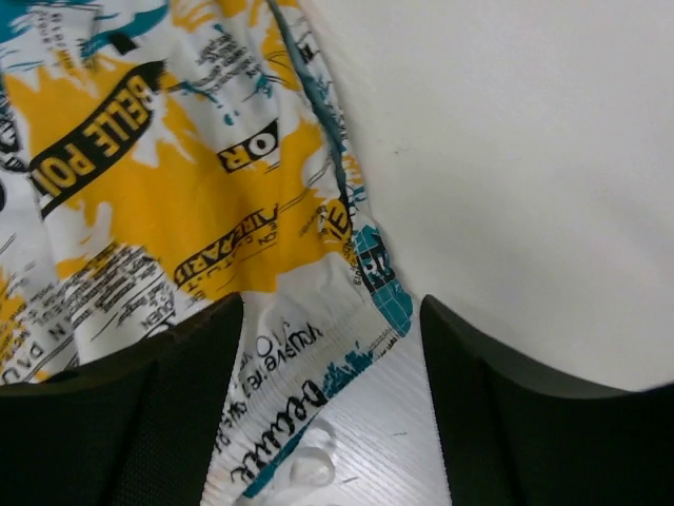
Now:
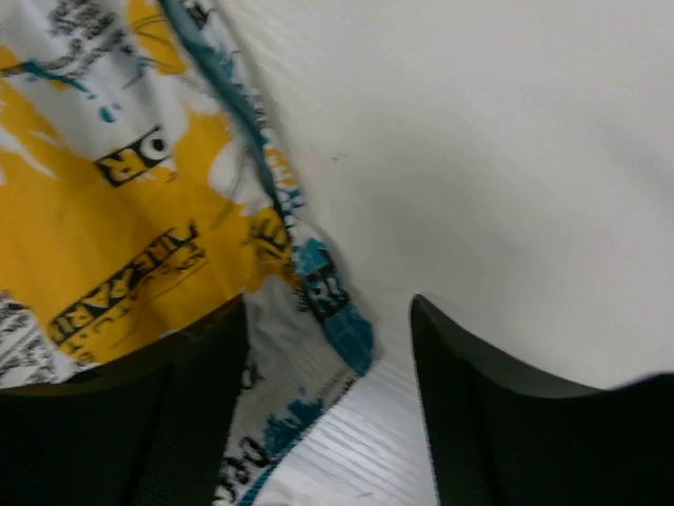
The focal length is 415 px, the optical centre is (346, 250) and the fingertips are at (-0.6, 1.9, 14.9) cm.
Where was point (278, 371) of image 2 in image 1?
[335, 329]
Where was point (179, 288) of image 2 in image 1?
[259, 255]
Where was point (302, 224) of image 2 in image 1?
[361, 214]
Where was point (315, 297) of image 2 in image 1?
[367, 271]
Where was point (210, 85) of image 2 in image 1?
[311, 104]
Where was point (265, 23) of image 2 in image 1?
[345, 43]
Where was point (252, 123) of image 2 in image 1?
[335, 135]
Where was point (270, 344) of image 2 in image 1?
[328, 307]
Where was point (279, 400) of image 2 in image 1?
[336, 351]
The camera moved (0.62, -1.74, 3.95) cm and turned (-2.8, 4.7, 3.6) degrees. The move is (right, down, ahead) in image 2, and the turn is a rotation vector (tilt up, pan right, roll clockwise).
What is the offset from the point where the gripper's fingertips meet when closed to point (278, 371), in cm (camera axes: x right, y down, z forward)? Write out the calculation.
Same point in image 1: (335, 329)
Lens distortion: small
Without the rotation = (335, 329) rotated by (2.8, -4.7, -3.6) degrees = (305, 310)
Disparity in y = 310 - 371 = -61 px
Pixels from centre = 310 - 250 = 60 px
Depth = (focal length * move down - pixels from centre * move ahead) / disparity = (415 * (-1.74) - 60 * 3.95) / (-61) = (-722.1 - 237) / (-61) = -959.1 / (-61) = 15.7 cm
Right of the camera = (x - centre x) * depth / focal length = (278 - 346) * 15.7 / 415 = -2.6 cm
Down from the camera = (y - centre y) * depth / focal length = (371 - 250) * 15.7 / 415 = 4.6 cm
From the fingertips = (right, down, depth) - fingertips = (-2.6, 4.6, 15.7) - (-0.6, 1.9, 14.9) = (-2.0, 2.7, 0.8) cm
Would the fingertips close on that exact spot? no
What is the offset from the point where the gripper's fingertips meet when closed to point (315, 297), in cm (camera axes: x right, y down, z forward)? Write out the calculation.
Same point in image 1: (367, 271)
Lens distortion: small
Without the rotation = (367, 271) rotated by (2.8, -4.7, -3.6) degrees = (334, 250)
Disparity in y = 250 - 297 = -47 px
Pixels from centre = 250 - 250 = 0 px
Depth = (focal length * move down - pixels from centre * move ahead) / disparity = (415 * (-1.74) - 0 * 3.95) / (-47) = (-722.1 - 0) / (-47) = -722.1 / (-47) = 15.4 cm
Right of the camera = (x - centre x) * depth / focal length = (315 - 346) * 15.4 / 415 = -1.2 cm
Down from the camera = (y - centre y) * depth / focal length = (297 - 250) * 15.4 / 415 = 1.7 cm
From the fingertips = (right, down, depth) - fingertips = (-1.2, 1.7, 15.4) - (-0.6, 1.9, 14.9) = (-0.6, -0.2, 0.5) cm
Would the fingertips close on that exact spot? yes
